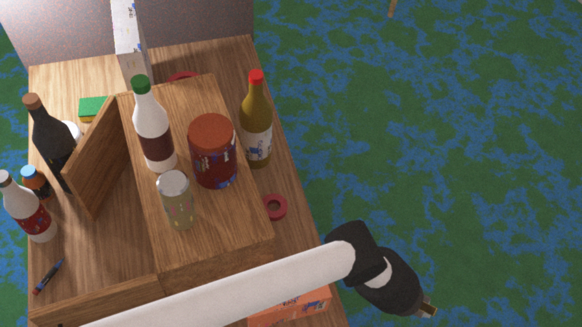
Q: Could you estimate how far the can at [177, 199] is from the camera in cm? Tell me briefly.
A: The can at [177, 199] sits about 81.8 cm away.
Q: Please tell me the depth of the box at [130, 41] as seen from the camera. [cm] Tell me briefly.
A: Close to 109.7 cm.
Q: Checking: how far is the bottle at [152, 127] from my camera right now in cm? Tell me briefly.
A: Maybe 86.6 cm.
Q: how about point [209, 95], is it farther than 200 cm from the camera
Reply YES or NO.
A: NO
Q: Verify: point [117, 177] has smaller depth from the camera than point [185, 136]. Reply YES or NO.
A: NO
